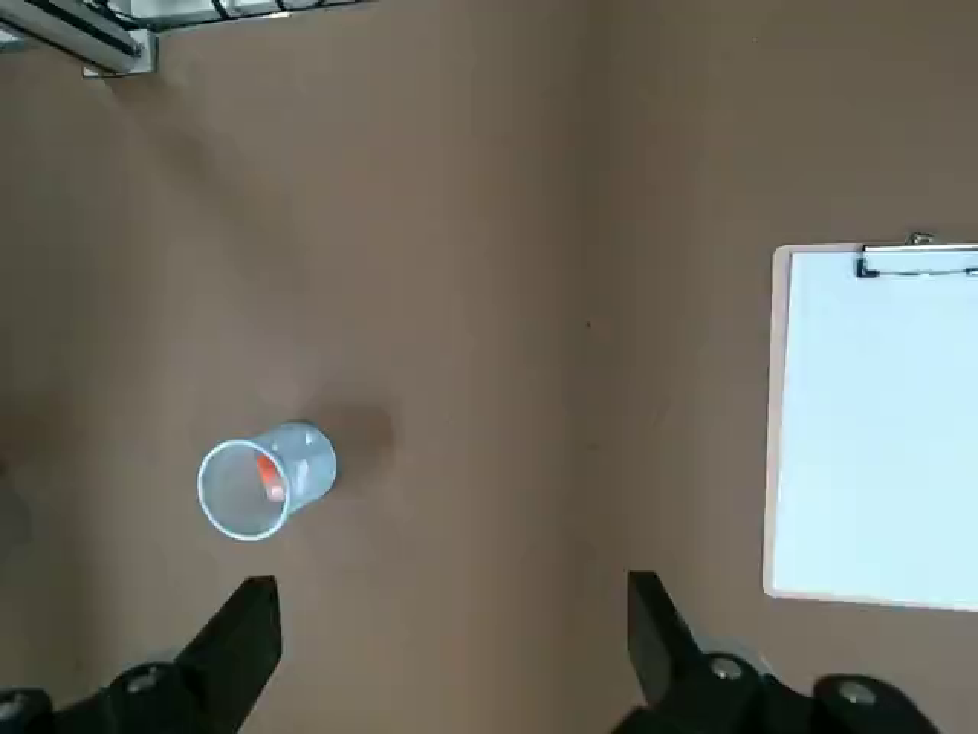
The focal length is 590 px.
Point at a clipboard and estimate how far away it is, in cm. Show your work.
Position in the image: (879, 421)
Endpoints: (870, 245), (870, 604)
Apparent span = 604 - 245 = 359 px
Real span: about 31.0 cm
Depth = focal length * real span / apparent span = 590 * 31.0 / 359 = 50.9 cm
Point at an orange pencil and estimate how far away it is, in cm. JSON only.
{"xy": [269, 476], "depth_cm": 55.3}
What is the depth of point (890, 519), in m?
0.503
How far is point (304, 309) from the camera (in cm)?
58.7
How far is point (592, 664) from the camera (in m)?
0.565
